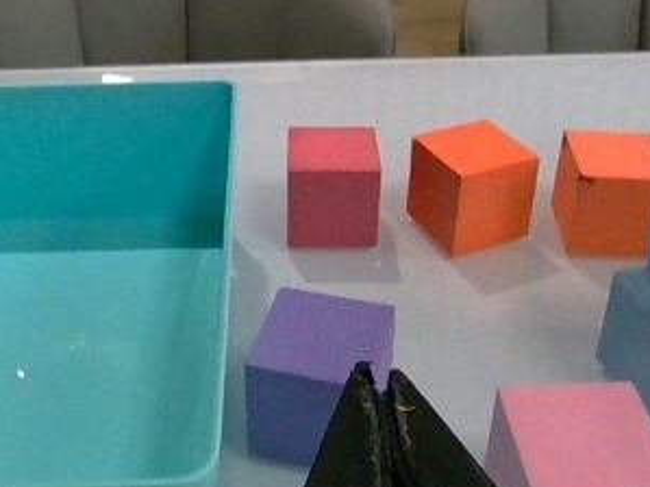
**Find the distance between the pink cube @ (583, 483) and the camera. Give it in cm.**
Estimated at 34.1 cm.

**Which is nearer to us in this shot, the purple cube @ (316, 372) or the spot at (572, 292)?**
The closer one is the purple cube @ (316, 372).

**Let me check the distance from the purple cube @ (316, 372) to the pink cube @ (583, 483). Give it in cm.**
Approximately 11.6 cm.

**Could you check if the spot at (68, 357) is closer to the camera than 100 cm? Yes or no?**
yes

